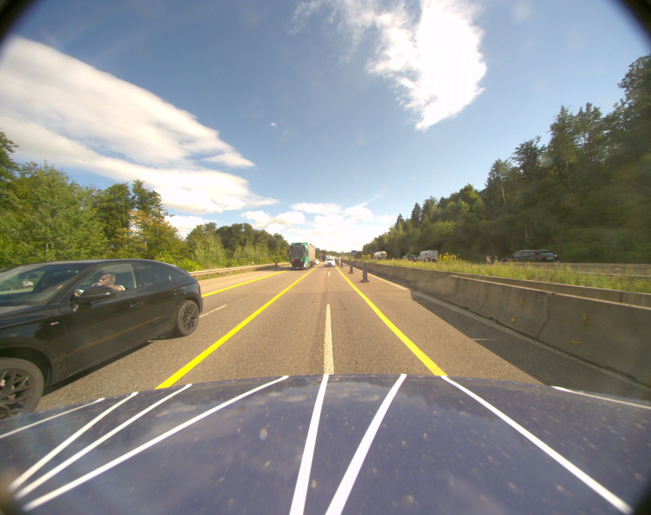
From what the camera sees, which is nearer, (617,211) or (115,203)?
(617,211)

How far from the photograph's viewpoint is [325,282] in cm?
1569

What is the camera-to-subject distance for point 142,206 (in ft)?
209

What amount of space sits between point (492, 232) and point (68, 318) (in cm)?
4906

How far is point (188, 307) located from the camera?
515 centimetres

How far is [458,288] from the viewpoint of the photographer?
7.09 metres

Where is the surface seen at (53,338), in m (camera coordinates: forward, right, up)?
(2.48, -2.96, -0.85)

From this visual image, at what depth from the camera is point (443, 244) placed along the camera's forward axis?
5713cm

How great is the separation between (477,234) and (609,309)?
46.4 m

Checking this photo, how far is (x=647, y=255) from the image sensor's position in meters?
19.3

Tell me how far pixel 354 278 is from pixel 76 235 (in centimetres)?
2410

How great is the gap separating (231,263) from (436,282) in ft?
145

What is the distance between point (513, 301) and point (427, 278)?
6744mm

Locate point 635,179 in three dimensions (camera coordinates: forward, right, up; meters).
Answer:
(37.38, 50.51, 13.10)

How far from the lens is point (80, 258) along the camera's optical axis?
20068 mm

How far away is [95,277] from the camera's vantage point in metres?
3.22

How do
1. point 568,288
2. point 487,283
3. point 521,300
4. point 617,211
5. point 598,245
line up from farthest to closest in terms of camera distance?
point 617,211 > point 598,245 > point 487,283 > point 568,288 > point 521,300

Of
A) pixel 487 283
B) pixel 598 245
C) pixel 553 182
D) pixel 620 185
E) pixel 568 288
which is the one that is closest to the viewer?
pixel 568 288

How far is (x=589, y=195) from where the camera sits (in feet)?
121

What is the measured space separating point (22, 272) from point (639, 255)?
50.0 m

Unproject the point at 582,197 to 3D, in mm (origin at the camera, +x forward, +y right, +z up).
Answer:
(43495, 48630, 11800)

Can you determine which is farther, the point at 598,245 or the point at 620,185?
the point at 620,185

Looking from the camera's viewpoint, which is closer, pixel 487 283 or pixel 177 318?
pixel 177 318
